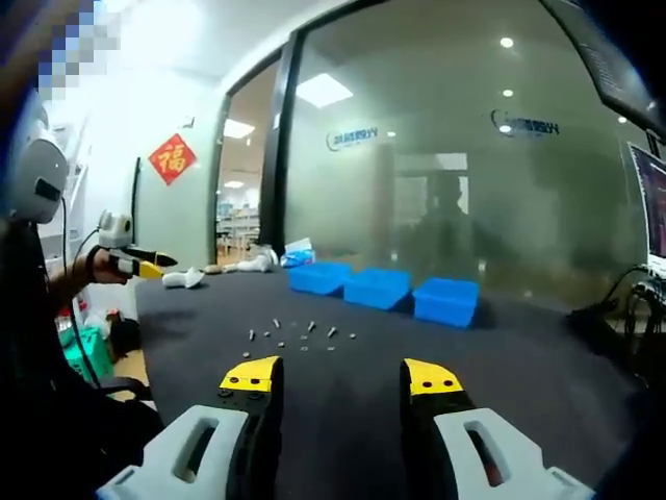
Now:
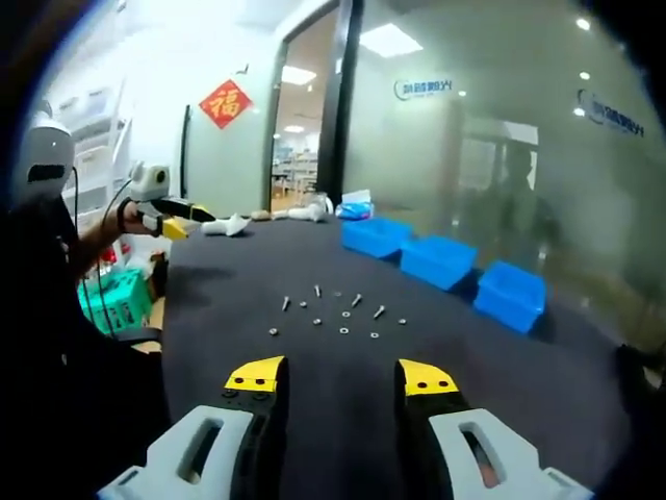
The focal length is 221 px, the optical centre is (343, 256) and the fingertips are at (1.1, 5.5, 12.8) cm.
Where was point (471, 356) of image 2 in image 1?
[421, 353]
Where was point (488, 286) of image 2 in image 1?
[423, 296]
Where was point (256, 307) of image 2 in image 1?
[226, 339]
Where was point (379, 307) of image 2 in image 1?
[331, 329]
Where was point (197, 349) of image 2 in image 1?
[181, 374]
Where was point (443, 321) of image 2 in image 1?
[389, 331]
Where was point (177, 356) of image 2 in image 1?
[164, 382]
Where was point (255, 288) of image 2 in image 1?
[222, 325]
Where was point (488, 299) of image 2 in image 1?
[425, 306]
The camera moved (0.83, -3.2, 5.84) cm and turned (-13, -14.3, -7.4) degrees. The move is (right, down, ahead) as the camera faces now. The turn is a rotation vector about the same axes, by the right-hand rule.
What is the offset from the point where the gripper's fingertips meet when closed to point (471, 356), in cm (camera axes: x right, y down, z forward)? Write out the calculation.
In image 1: (421, 353)
Lens distortion: too large to triangulate
Estimated depth ≈ 21.2 cm
Right of the camera ≈ 15.3 cm
Down from the camera ≈ 11.9 cm
Offset = (right, down, depth) - fingertips = (15.3, 11.9, 21.2) - (1.1, 5.5, 12.8) = (14.2, 6.4, 8.4) cm
Between the fingers? no
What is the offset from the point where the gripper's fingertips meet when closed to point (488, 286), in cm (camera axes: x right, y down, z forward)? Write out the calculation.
In image 1: (423, 296)
Lens distortion: too large to triangulate
Estimated depth ≈ 28.3 cm
Right of the camera ≈ 22.1 cm
Down from the camera ≈ 4.6 cm
Offset = (right, down, depth) - fingertips = (22.1, 4.6, 28.3) - (1.1, 5.5, 12.8) = (21.0, -0.9, 15.5) cm
Between the fingers? no
